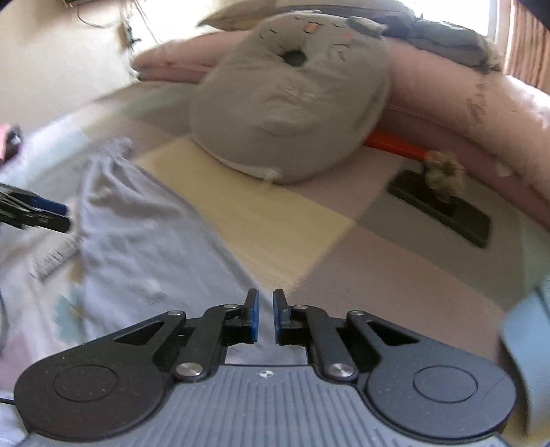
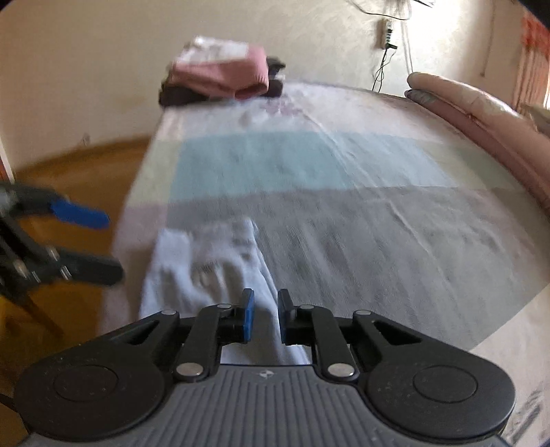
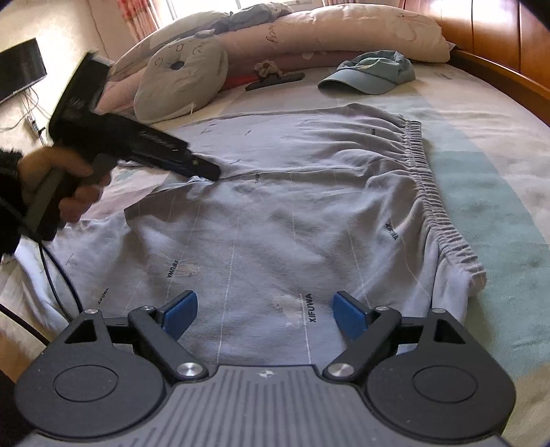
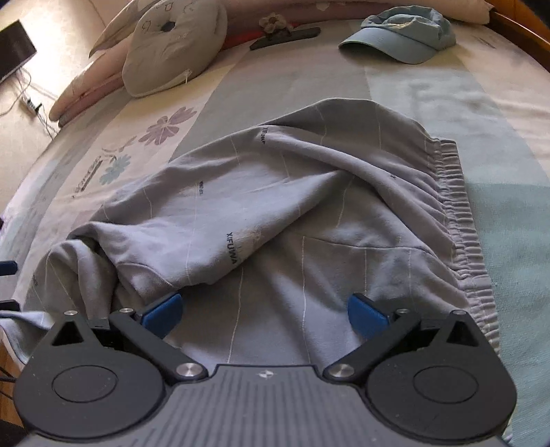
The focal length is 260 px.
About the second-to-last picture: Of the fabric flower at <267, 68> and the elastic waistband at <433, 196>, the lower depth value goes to the elastic waistband.
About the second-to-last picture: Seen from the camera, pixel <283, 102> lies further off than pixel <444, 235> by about 303 mm.
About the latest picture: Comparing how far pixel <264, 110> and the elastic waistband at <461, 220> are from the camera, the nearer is the elastic waistband at <461, 220>.
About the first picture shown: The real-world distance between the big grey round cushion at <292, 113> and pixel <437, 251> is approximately 231 mm.
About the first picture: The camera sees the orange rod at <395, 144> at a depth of 377 mm.
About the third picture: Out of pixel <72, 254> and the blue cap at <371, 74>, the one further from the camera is the blue cap at <371, 74>.
